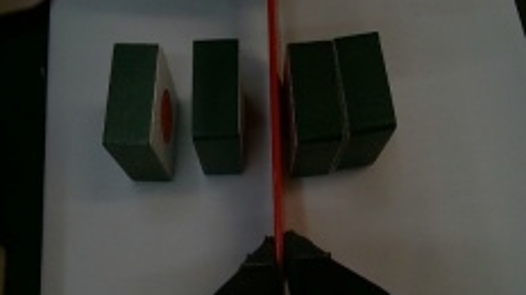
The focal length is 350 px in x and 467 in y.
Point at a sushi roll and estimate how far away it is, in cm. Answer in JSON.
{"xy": [216, 105], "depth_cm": 15.2}
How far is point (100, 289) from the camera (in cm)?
17.3
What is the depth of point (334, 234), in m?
0.180
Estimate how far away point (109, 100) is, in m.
0.151
